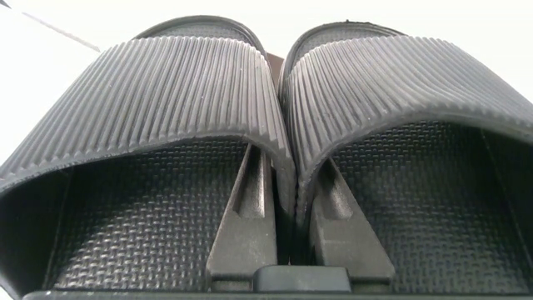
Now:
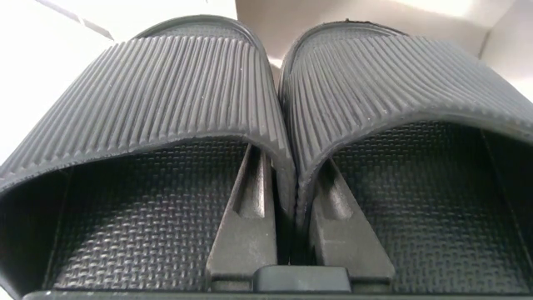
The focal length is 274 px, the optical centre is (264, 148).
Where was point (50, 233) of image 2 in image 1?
on the gripper
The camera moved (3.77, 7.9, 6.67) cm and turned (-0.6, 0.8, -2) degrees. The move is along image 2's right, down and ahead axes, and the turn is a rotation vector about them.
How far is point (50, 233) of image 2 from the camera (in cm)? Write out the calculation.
Same point in image 1: it moves with the camera, so can't triangulate
Estimated depth ≈ 10.7 cm
